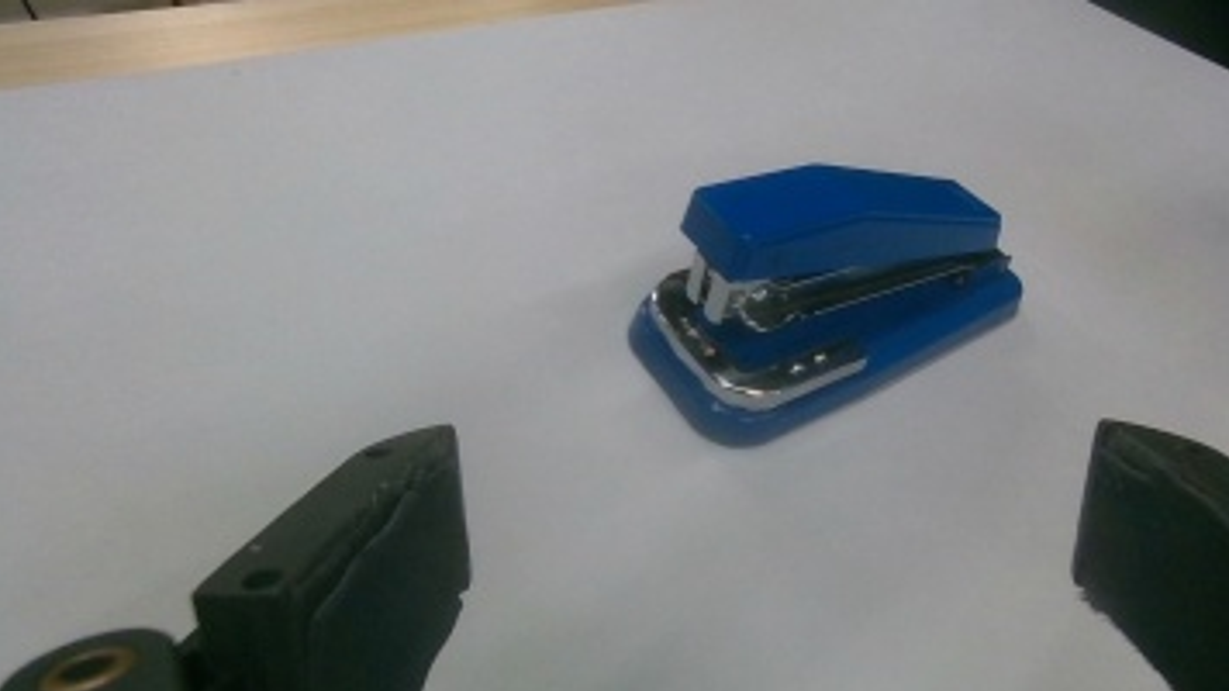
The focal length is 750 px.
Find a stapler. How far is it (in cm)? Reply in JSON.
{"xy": [847, 291], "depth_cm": 21.7}
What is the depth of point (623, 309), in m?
0.23
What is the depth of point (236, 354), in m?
0.20
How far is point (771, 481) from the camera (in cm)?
19.9
